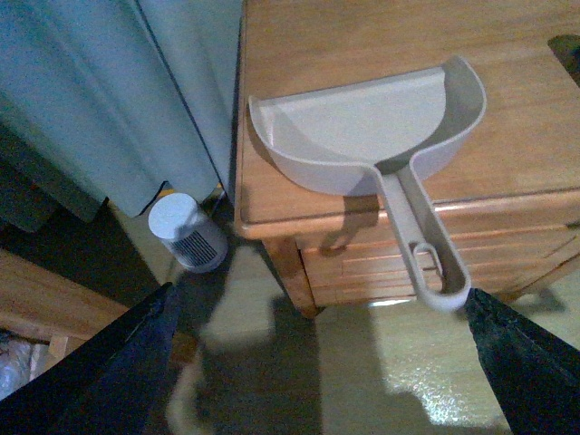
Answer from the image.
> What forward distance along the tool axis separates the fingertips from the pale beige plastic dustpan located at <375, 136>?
28.9 cm
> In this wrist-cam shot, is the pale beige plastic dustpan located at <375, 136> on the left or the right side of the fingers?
Right
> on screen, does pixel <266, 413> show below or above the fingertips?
Below
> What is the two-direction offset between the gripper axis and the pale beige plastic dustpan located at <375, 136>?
8.0 cm to the right; 4.0 cm down
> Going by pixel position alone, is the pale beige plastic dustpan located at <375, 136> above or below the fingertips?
Above
